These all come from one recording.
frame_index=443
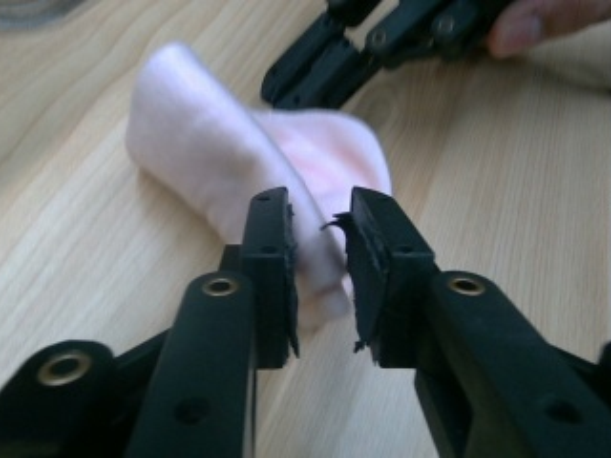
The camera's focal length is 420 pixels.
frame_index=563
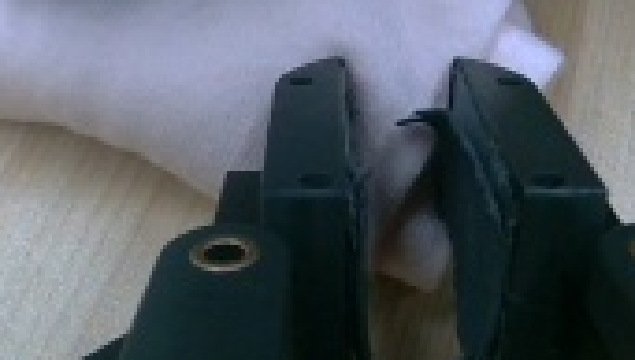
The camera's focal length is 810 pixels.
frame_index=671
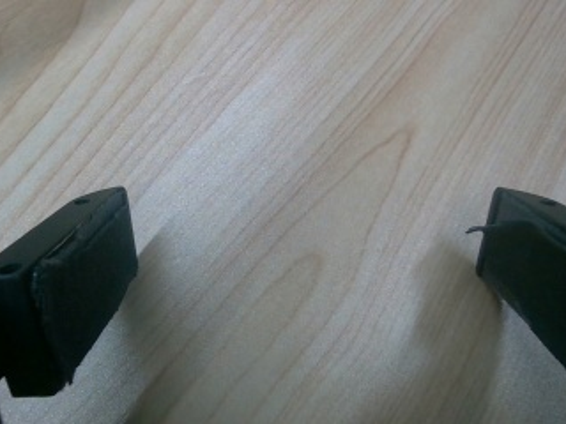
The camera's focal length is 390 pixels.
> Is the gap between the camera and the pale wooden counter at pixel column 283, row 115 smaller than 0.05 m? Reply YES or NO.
NO
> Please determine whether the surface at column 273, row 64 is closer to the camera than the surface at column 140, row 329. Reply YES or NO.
NO
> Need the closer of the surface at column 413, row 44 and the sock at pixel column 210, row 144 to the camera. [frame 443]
The sock at pixel column 210, row 144, by the look of it.
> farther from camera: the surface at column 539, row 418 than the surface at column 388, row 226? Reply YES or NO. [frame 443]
NO
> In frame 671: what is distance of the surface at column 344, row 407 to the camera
The depth is 0.085 m.
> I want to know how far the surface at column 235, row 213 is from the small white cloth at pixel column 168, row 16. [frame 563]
The distance is about 0.032 m.
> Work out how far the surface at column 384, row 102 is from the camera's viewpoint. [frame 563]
Close to 0.096 m.
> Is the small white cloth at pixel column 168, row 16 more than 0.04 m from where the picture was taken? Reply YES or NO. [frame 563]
YES
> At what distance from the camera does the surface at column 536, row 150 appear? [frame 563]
Its depth is about 0.073 m.
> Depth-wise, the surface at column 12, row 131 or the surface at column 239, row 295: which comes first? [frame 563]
That would be the surface at column 239, row 295.
